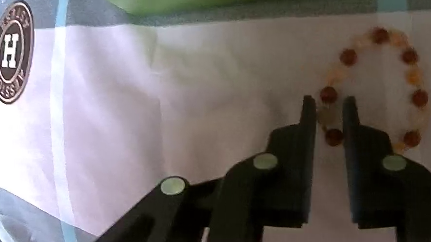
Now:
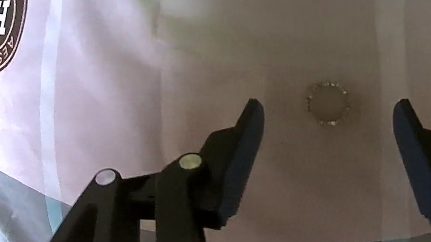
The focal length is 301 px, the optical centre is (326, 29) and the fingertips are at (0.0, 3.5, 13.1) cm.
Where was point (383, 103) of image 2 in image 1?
[390, 124]
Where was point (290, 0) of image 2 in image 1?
[285, 25]
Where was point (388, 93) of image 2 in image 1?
[395, 114]
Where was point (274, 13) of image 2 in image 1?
[269, 40]
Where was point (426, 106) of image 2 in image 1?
out of view
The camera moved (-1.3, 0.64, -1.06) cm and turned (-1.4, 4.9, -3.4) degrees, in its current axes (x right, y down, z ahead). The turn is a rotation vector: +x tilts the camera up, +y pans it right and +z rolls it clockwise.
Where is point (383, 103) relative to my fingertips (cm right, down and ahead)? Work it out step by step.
In image 1: (390, 124)
Lens distortion: small
Without the rotation = (390, 124) rotated by (1.4, -4.9, 3.4) degrees = (358, 118)
Disparity in x = 358 - 383 = -25 px
Pixels from centre = 358 - 326 = 32 px
Depth = (focal length * move right - pixels from centre * move ahead) / disparity = (301 * (-1.3) - 32 * (-1.06)) / (-25) = (-391.3 - (-33.92)) / (-25) = -357.38 / (-25) = 14.3 cm
Right of the camera ≈ 2.8 cm
Down from the camera ≈ 3.7 cm
Offset = (right, down, depth) - fingertips = (2.8, 3.7, 14.3) - (0.0, 3.5, 13.1) = (2.8, 0.2, 1.2) cm
Would closing now pinch that exact spot? maybe
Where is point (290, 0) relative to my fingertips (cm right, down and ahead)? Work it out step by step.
In image 1: (285, 25)
Lens distortion: small
Without the rotation = (285, 25) rotated by (1.4, -4.9, 3.4) degrees = (259, 14)
Disparity in x = 259 - 290 = -31 px
Pixels from centre = 259 - 326 = -67 px
Depth = (focal length * move right - pixels from centre * move ahead) / disparity = (301 * (-1.3) - (-67) * (-1.06)) / (-31) = (-391.3 - 71.02) / (-31) = -462.32 / (-31) = 14.9 cm
Right of the camera = (x - centre x) * depth / focal length = (290 - 326) * 14.9 / 301 = -1.8 cm
Down from the camera = (y - centre y) * depth / focal length = (0 - 29) * 14.9 / 301 = -1.4 cm
Offset = (right, down, depth) - fingertips = (-1.8, -1.4, 14.9) - (0.0, 3.5, 13.1) = (-1.8, -4.9, 1.8) cm
Would closing now pinch that exact spot? no
